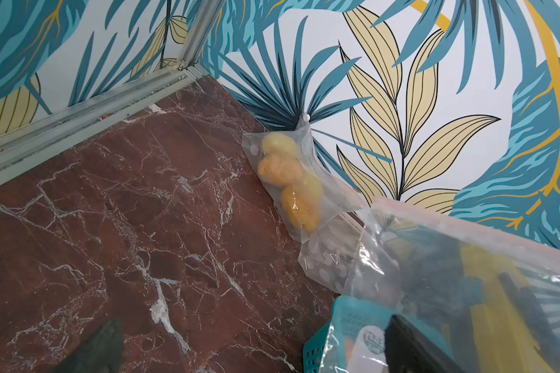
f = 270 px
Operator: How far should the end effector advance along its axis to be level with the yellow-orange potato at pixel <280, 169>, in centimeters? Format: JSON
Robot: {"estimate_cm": 41.2}
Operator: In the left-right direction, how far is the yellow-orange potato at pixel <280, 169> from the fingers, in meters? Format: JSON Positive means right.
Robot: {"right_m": 0.052}
